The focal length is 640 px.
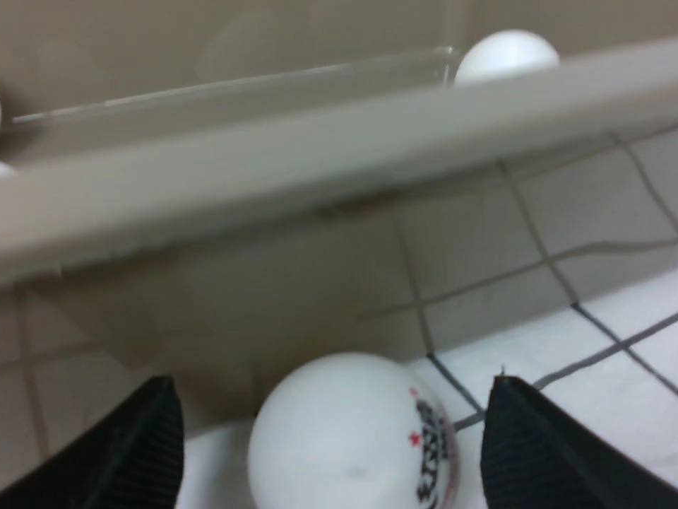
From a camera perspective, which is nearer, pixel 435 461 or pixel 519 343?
pixel 435 461

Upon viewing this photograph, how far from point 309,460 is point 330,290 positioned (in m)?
0.030

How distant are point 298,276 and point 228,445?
0.058 m

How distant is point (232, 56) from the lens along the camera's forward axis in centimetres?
25.6

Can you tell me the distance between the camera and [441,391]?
0.159m

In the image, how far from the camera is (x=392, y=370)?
0.123 m

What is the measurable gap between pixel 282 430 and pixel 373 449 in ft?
0.060

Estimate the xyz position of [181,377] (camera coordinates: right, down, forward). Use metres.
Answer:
(-0.029, 0.023, 0.116)

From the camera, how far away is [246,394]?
13.5 cm

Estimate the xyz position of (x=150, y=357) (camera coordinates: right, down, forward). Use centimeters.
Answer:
(-3.2, 1.7, 10.6)

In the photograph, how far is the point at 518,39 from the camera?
0.736ft

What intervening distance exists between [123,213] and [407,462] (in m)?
0.067

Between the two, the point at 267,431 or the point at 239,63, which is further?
the point at 239,63

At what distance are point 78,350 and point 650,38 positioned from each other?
8.44 inches

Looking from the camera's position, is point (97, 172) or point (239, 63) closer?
point (97, 172)

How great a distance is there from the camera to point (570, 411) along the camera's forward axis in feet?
0.521

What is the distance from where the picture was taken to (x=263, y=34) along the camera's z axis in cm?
25.8

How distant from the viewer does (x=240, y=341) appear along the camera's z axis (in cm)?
11.5

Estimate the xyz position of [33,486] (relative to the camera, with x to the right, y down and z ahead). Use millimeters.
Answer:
(-38, 29, 78)

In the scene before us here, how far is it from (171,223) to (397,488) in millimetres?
63

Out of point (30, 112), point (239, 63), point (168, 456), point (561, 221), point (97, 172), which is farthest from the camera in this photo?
point (239, 63)

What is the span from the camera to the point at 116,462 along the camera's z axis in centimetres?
8.5

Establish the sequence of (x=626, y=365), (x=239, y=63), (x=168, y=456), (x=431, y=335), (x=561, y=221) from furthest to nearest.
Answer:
(x=239, y=63) → (x=626, y=365) → (x=431, y=335) → (x=561, y=221) → (x=168, y=456)
